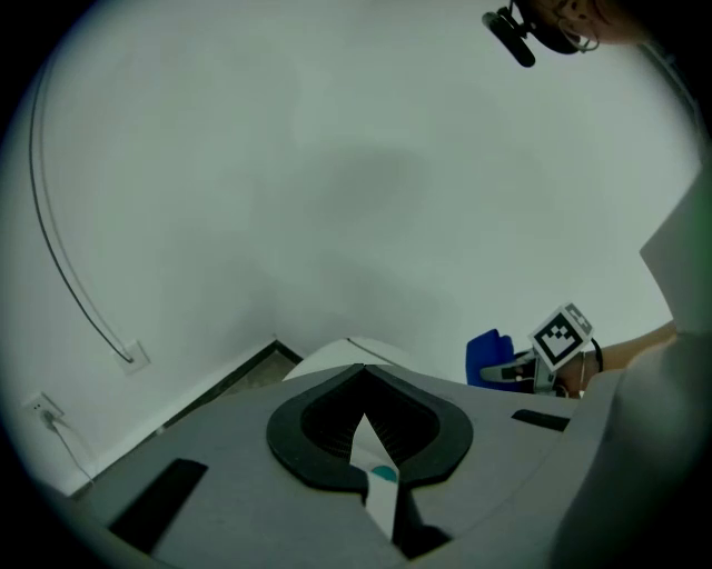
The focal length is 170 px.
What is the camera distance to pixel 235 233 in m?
0.47

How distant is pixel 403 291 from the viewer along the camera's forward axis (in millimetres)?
517

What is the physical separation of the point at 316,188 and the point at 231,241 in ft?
1.09

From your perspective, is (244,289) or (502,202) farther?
(244,289)

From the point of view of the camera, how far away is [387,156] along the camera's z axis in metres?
0.41

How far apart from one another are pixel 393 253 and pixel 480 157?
1.205 feet

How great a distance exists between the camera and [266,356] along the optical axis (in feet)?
2.69

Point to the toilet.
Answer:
[334, 356]

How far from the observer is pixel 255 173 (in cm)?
44.7

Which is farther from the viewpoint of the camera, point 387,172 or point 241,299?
point 241,299

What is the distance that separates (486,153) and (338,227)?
484 millimetres

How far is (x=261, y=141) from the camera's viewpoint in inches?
16.06

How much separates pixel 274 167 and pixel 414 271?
60.8 cm

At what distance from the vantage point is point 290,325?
2.506 feet

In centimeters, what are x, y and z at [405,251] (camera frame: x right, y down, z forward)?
(13.5, -9.2, 47.9)

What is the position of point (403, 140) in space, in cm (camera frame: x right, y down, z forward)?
(12.4, -40.3, 38.2)

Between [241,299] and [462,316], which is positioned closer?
[462,316]

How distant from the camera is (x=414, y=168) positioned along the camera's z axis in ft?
1.31
